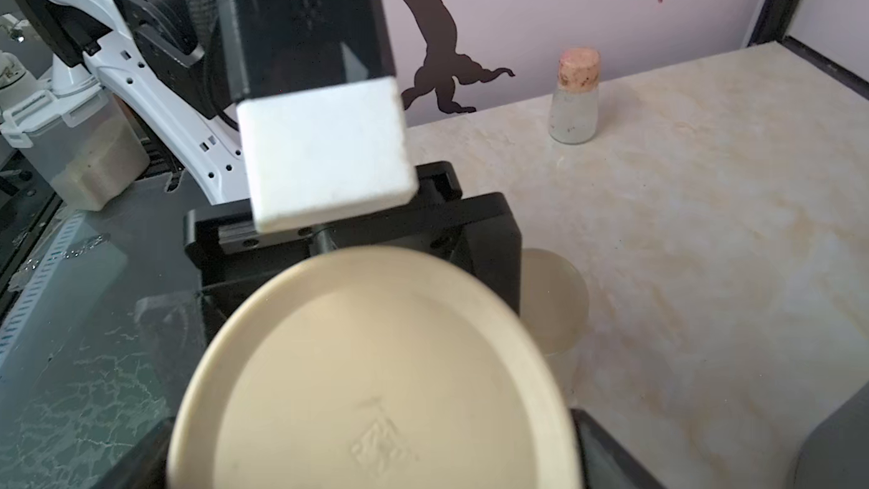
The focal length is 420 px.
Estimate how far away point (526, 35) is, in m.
0.679
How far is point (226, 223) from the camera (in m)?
0.145
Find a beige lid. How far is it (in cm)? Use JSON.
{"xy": [375, 446], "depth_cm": 7.7}
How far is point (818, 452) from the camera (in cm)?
31.0
